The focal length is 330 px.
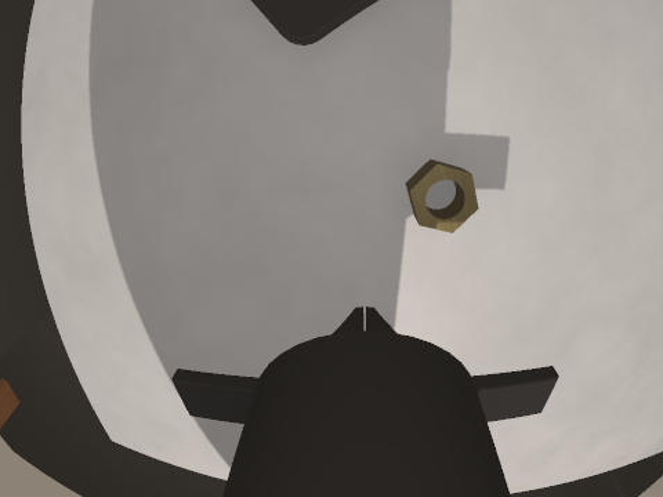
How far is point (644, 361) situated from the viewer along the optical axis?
17.0 cm

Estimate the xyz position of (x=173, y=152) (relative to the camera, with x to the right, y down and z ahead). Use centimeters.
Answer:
(-7.4, -4.4, 13.6)

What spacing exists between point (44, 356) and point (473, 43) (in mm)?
2182

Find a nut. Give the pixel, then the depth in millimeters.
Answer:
[455, 209], 129 millimeters

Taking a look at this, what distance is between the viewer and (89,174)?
14.3 centimetres

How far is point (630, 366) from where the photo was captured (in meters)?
0.172

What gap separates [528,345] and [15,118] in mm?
620

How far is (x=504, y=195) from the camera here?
13.2cm

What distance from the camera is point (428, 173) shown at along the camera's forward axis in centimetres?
11.9

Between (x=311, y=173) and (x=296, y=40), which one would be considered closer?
(x=296, y=40)

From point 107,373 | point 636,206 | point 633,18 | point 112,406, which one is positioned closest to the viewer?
point 633,18

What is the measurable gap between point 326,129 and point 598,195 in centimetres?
13.8

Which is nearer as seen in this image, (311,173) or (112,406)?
(311,173)

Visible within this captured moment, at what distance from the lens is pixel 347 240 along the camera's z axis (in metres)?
0.147

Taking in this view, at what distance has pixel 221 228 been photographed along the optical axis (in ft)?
0.491

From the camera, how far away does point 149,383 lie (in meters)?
0.204

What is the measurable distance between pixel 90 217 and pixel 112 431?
0.785 feet

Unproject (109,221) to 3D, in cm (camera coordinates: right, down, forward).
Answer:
(-12.2, -1.4, 15.3)
